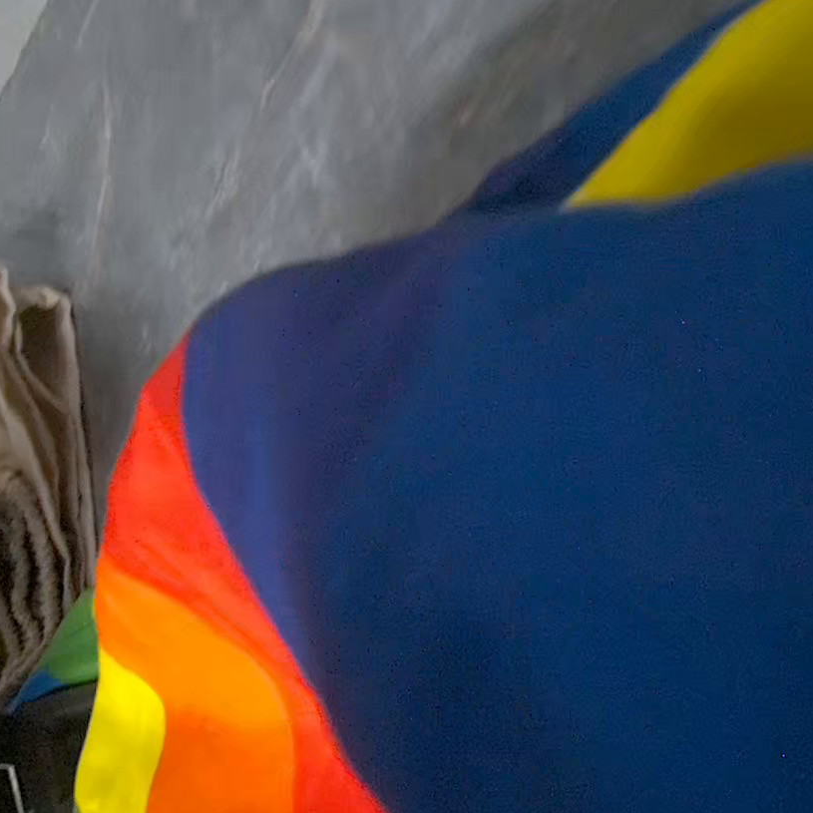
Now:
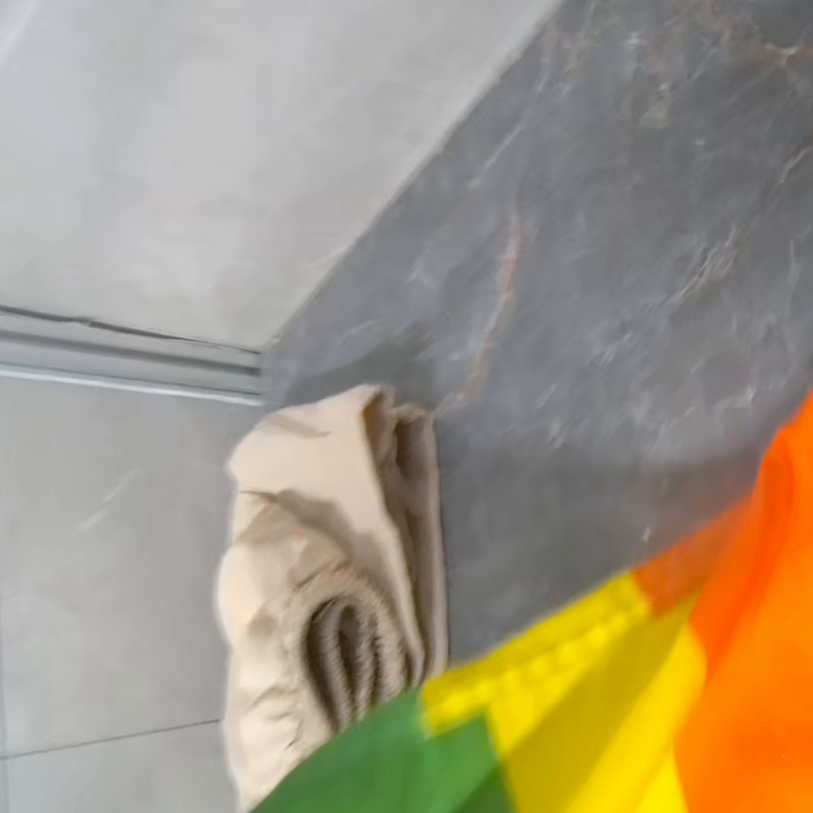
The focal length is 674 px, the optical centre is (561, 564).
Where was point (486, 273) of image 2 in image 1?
[93, 151]
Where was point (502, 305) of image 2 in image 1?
[105, 191]
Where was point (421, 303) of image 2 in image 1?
[53, 173]
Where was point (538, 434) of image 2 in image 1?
[135, 337]
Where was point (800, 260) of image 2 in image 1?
[277, 194]
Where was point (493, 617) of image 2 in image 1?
hidden
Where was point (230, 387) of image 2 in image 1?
out of view
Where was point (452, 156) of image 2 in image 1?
[61, 4]
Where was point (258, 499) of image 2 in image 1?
out of view
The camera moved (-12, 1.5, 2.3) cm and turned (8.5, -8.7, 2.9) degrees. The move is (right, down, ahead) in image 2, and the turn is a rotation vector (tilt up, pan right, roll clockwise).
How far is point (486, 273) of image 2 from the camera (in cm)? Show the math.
Same point in image 1: (93, 151)
Lens distortion: small, but non-square pixels can throw off triangulation
Depth ≈ 30.1 cm
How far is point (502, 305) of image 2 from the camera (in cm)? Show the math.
Same point in image 1: (105, 191)
Lens distortion: small, but non-square pixels can throw off triangulation
Depth ≈ 29.2 cm
